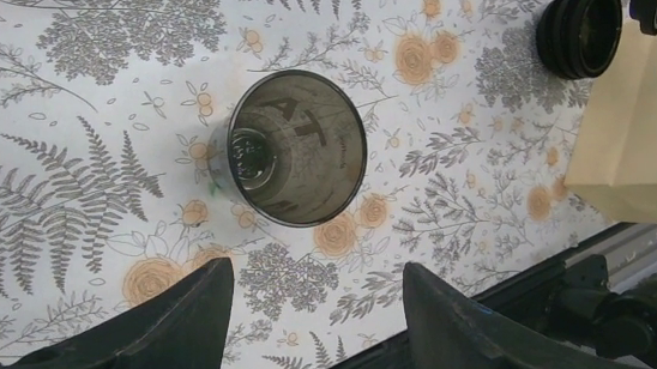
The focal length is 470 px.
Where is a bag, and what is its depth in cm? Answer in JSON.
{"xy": [643, 157], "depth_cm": 47.0}
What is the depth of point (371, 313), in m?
0.410
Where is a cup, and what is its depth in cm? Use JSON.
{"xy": [288, 157], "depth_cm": 35.0}
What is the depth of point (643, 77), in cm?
50.0
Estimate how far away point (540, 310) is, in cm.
51.8
